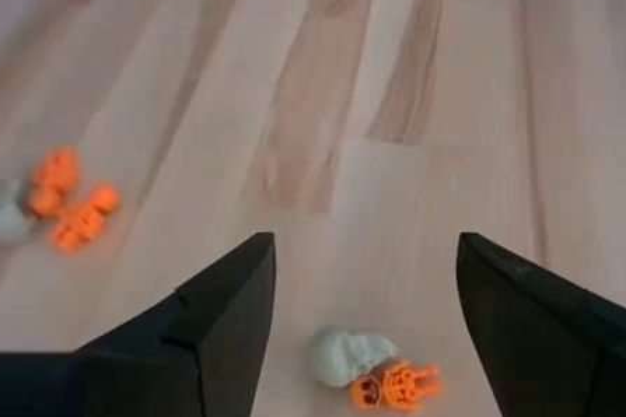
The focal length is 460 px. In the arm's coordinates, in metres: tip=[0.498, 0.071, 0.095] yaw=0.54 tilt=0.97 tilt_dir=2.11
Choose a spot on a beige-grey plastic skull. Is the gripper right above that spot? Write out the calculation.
Beige-grey plastic skull: at (346, 354)
Going straight down, the gripper lands at: (359, 346)
Error right in the image ≈ -0.005 m
Error up in the image ≈ -0.003 m
Image right, in the arm's axes = (cos(yaw), sin(yaw)) = (cos(0.54), sin(0.54)) = (0.858, 0.514)
Image up, in the arm's axes = (-sin(yaw), cos(yaw)) = (-0.514, 0.858)
Move = error right * image right + error up * image up = -0.005 * (0.858, 0.514) + (-0.003) * (-0.514, 0.858) = (-0.003, -0.005) m
Goal = tip + move = (0.498, 0.071) + (-0.003, -0.005) = (0.495, 0.066) m
Length of the move = sqrt((-0.003)^2 + (-0.005)^2) = 0.006 m
Lined up (within 0.02 m)? 0.006 < 0.02, so yes
